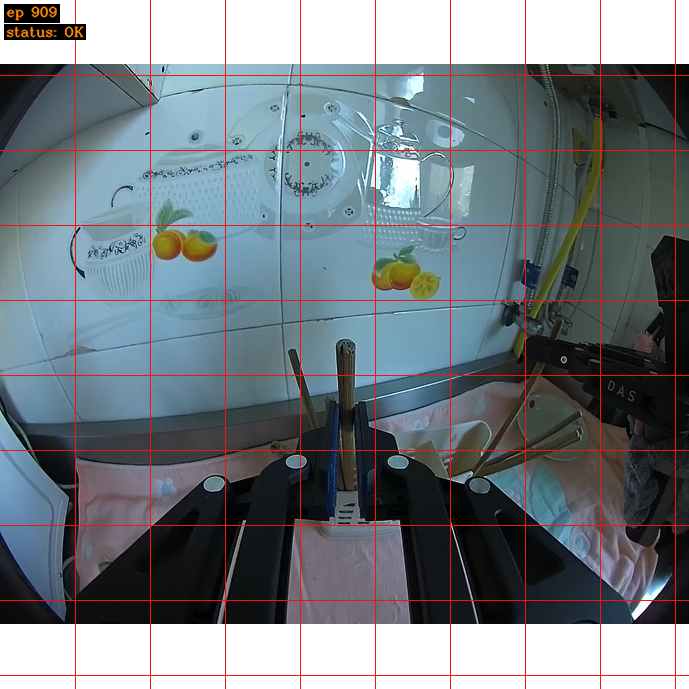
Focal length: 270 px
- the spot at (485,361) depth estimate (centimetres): 43.8
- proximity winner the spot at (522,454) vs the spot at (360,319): spot at (522,454)
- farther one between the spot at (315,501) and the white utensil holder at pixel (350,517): white utensil holder at pixel (350,517)
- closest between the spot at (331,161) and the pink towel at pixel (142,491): spot at (331,161)
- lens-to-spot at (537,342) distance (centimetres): 16.3
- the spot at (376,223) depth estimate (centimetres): 25.5
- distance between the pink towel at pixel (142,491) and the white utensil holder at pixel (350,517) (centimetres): 30.1
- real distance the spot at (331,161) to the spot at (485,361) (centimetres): 40.8
